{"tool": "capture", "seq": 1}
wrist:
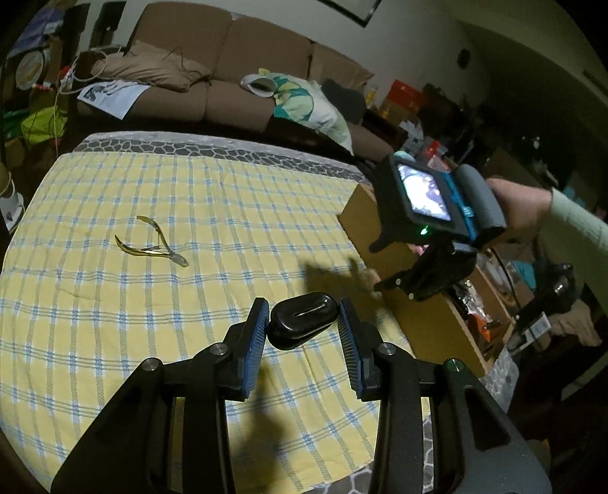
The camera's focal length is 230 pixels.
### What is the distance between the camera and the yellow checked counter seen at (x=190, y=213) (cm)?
approx. 29.8 cm

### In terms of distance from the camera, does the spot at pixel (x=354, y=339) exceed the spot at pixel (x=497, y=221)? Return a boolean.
false

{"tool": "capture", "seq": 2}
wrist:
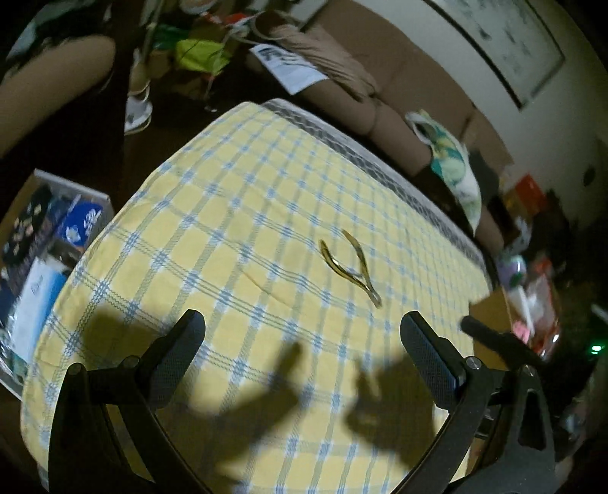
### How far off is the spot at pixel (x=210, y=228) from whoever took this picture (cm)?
approx. 19.4 cm

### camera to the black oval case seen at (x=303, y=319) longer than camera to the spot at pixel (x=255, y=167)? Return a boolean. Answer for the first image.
false

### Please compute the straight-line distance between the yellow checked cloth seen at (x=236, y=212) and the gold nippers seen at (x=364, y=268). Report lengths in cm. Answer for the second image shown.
approx. 15.7 cm

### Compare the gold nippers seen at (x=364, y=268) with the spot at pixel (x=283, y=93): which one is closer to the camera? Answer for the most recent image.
the gold nippers seen at (x=364, y=268)

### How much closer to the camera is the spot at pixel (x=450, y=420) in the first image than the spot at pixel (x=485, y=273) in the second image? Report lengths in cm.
54.1 cm

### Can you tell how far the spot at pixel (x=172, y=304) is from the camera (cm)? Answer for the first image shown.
approx. 20.3 cm

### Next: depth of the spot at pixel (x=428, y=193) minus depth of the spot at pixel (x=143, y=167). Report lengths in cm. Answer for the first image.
approx. -15.8 cm

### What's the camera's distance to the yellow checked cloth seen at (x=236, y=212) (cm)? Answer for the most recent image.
approx. 21.6 cm

